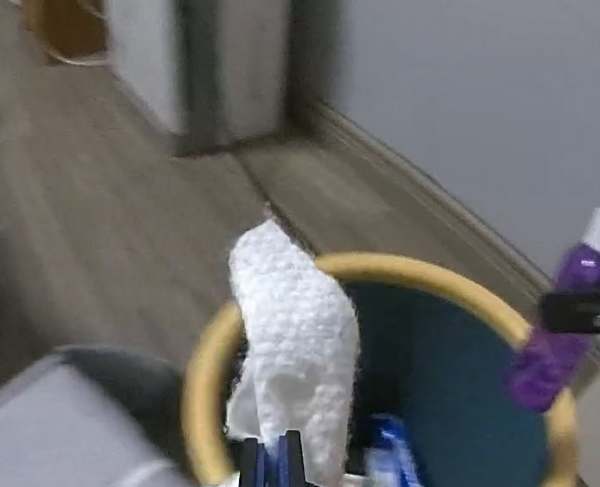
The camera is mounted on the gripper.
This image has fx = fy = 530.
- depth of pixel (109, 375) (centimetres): 44.3
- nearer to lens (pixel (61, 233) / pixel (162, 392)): pixel (162, 392)
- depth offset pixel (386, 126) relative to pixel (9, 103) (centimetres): -24.9
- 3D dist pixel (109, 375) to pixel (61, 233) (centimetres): 44.0
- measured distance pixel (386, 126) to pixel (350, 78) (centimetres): 11.7
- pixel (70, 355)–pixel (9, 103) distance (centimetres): 103.4
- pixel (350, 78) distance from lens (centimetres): 93.3
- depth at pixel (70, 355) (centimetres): 38.5
